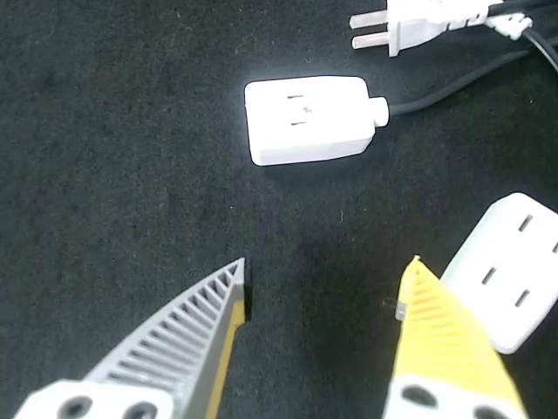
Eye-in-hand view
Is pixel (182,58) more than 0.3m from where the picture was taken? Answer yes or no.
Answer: No
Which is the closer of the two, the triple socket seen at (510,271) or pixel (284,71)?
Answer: triple socket seen at (510,271)
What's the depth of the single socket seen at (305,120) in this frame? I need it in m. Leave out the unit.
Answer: 0.153
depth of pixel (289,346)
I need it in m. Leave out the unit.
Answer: 0.153
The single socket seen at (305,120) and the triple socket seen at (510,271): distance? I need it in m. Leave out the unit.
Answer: 0.088
